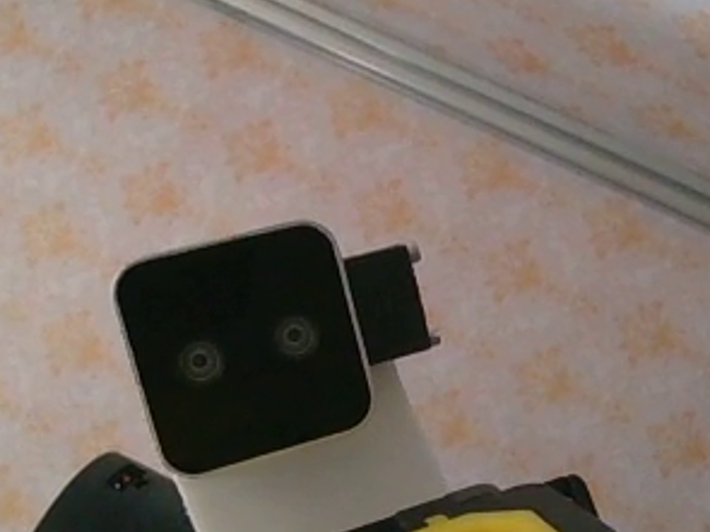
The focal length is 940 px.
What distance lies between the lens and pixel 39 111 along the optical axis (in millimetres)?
852

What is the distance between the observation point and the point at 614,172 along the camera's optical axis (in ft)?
2.52

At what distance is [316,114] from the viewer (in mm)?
825

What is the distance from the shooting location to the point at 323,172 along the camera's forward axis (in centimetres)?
81.5

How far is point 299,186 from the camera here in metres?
0.81

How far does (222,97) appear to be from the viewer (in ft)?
2.75

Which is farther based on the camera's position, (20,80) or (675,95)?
(20,80)

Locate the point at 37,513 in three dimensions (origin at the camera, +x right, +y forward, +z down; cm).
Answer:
(-25.8, 78.2, 20.4)

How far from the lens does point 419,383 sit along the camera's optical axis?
770 mm

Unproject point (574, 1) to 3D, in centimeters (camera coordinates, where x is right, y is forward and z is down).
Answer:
(14.2, 61.1, -17.0)

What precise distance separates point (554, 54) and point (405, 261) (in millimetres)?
537

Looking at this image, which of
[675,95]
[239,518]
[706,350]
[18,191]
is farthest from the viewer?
[18,191]

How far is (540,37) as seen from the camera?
678 mm

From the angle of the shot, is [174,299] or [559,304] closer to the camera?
[174,299]

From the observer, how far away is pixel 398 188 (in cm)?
80.5

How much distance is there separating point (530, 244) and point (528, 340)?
8.1 centimetres

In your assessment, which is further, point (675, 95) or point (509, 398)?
point (509, 398)

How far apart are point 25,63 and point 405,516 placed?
789mm

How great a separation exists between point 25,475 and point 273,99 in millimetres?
374

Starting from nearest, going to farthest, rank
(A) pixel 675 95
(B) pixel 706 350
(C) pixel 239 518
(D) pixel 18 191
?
(C) pixel 239 518 < (A) pixel 675 95 < (B) pixel 706 350 < (D) pixel 18 191

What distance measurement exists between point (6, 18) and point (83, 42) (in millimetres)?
72

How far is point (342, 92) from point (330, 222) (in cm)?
11.3

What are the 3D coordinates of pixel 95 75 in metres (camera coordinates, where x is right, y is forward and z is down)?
(-0.220, 0.853, -0.161)
